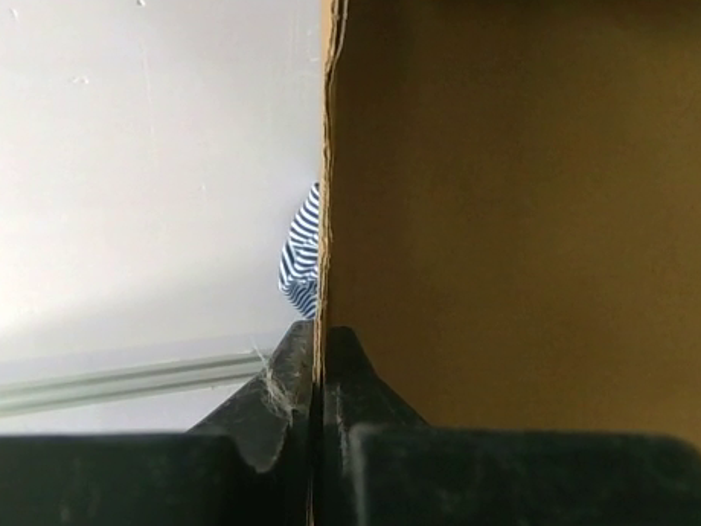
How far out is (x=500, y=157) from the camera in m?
0.18

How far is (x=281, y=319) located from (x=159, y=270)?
18.5 cm

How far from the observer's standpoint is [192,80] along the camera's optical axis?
54.7 centimetres

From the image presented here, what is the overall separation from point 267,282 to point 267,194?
137 mm

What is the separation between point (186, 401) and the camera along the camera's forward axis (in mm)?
795

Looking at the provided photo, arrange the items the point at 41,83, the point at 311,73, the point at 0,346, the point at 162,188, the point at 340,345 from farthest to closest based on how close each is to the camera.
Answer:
the point at 0,346 > the point at 162,188 > the point at 311,73 > the point at 41,83 > the point at 340,345

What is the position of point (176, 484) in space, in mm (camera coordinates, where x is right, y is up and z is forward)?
(-10, -12, 33)

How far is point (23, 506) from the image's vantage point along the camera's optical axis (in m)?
0.03

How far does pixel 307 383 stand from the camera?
101 mm

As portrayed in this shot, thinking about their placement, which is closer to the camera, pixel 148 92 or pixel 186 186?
pixel 148 92

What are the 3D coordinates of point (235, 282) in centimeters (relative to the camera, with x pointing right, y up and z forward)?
(-14.3, -2.4, 73.4)

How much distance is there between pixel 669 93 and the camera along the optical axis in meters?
0.19

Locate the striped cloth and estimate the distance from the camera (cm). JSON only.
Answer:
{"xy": [304, 250], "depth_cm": 62.9}

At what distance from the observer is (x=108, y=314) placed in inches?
28.07

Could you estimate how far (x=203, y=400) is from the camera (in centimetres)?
80.1

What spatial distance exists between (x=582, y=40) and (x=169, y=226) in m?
0.54

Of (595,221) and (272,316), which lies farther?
(272,316)

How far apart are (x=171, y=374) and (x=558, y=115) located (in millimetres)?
709
